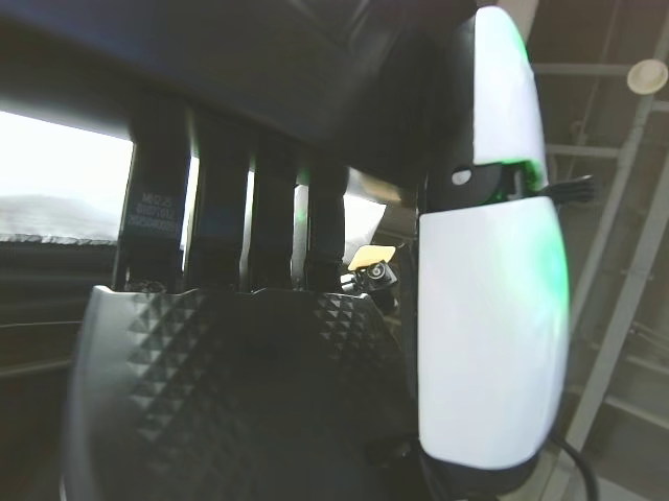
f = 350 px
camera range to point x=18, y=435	41 centimetres
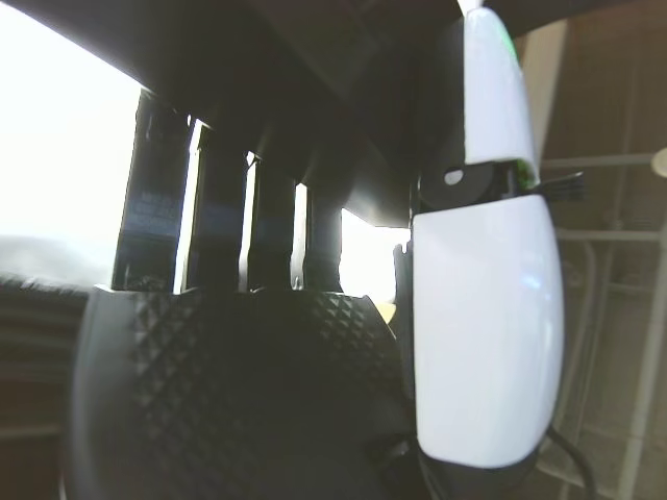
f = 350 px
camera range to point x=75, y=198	29 centimetres
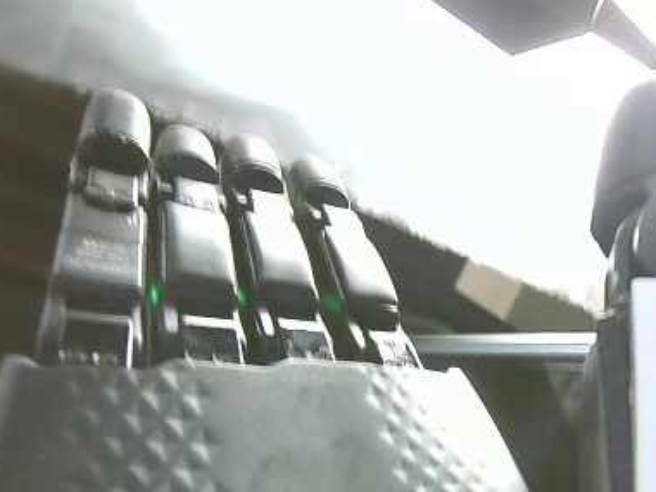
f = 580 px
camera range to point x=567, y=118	52 centimetres
